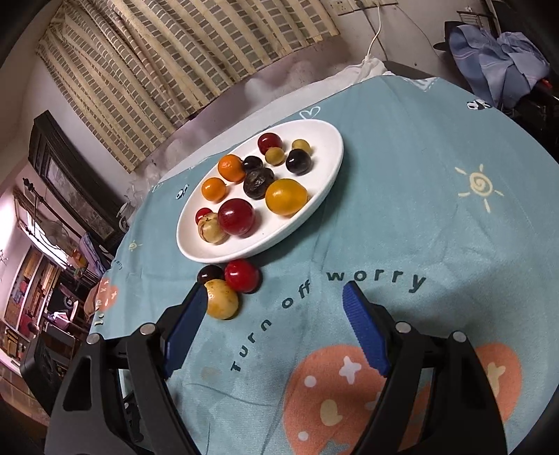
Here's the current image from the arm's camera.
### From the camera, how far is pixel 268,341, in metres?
0.153m.

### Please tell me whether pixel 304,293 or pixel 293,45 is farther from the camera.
Looks like pixel 293,45.

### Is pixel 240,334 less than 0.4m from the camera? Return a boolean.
True

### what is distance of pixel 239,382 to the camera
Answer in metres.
Approximately 0.140m.

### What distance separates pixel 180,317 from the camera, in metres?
It's roughly 0.077m from the lens.

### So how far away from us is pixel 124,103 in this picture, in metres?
I'd estimate 0.849m.

